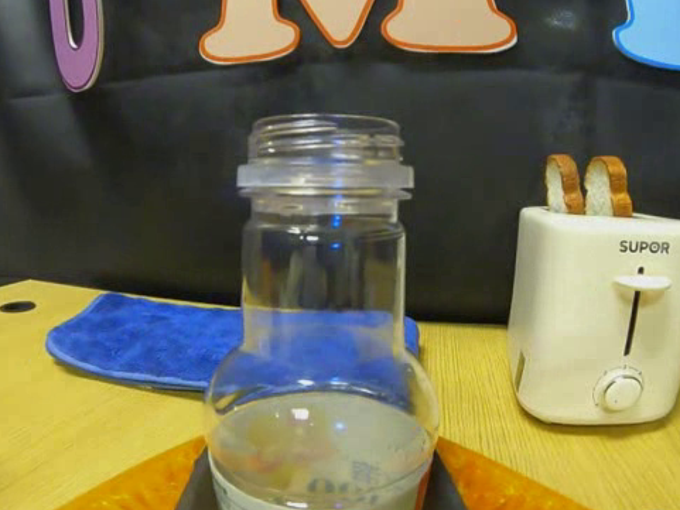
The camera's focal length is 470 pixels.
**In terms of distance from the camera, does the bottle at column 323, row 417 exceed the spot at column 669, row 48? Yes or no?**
no

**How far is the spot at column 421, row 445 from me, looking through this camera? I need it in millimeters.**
~100 mm

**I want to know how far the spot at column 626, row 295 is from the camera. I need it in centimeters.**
~24.4 cm

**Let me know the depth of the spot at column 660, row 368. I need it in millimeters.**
~241 mm

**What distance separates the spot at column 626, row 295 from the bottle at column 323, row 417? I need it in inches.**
~9.5 in

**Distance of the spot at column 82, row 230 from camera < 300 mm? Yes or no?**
no

